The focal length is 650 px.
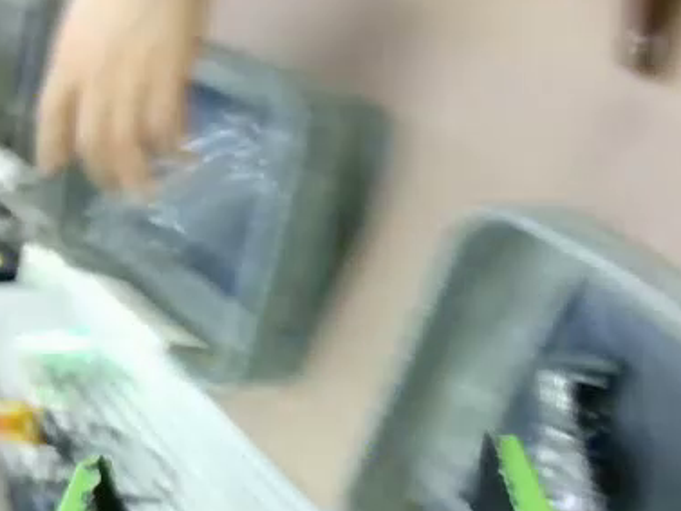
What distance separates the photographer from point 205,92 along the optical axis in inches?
22.49

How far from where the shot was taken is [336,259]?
0.468 metres

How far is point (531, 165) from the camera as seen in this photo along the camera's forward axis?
0.401 m

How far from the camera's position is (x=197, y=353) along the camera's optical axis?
1.635ft

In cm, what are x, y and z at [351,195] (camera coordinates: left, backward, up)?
(-0.8, -45.0, 4.1)

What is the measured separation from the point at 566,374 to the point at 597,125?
15.3 centimetres

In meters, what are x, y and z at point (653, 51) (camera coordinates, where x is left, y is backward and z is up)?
(-0.174, -0.327, 0.115)

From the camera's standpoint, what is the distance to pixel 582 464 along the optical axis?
0.318m

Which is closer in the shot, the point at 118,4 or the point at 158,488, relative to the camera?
the point at 118,4

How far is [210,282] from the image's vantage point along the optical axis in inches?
22.36

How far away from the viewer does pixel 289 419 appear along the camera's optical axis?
20.34 inches

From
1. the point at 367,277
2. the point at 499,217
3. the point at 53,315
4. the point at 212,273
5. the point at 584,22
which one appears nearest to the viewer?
the point at 499,217

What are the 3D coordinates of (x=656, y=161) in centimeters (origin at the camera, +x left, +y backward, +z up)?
(-18.5, -35.3, 5.7)

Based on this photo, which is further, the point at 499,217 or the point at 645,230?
the point at 645,230

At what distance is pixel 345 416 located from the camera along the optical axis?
0.482m

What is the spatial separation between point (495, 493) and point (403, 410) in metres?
0.252

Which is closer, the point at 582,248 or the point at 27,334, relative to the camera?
the point at 582,248

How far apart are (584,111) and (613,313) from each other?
122mm

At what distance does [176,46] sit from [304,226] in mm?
138

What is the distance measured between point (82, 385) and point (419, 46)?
28.84 inches

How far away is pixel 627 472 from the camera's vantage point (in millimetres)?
350

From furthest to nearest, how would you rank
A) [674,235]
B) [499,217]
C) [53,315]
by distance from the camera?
[53,315] > [674,235] > [499,217]

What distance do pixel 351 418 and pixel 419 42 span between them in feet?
0.908
